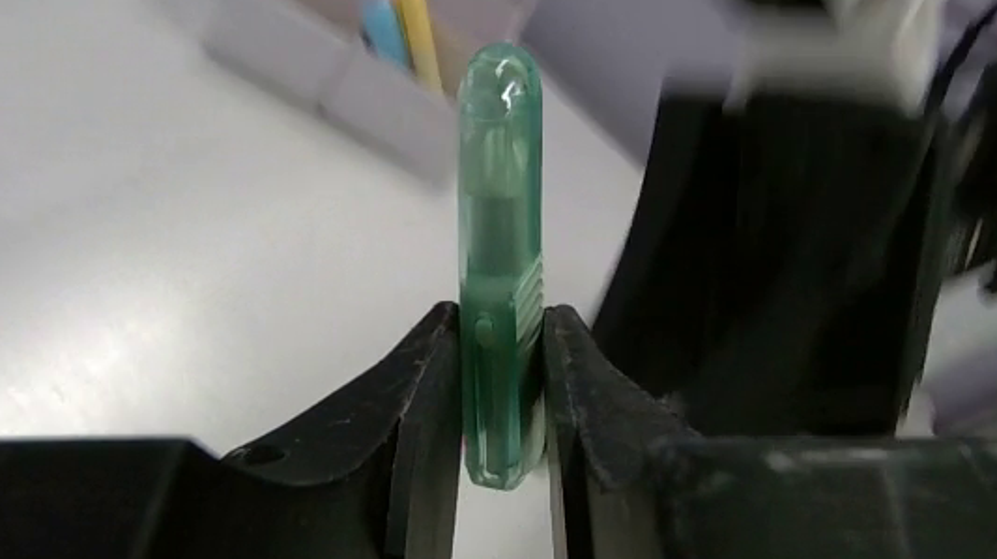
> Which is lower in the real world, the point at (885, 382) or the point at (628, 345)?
point at (628, 345)
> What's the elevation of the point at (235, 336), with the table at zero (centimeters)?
0.0
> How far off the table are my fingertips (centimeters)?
26.1
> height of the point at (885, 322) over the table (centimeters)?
28.5
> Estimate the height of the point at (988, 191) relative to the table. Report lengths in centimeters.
30.9
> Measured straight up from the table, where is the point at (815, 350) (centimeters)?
27.0
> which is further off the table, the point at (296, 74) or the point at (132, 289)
point at (296, 74)
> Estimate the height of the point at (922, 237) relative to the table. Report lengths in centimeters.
30.6
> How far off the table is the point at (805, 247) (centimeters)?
28.4
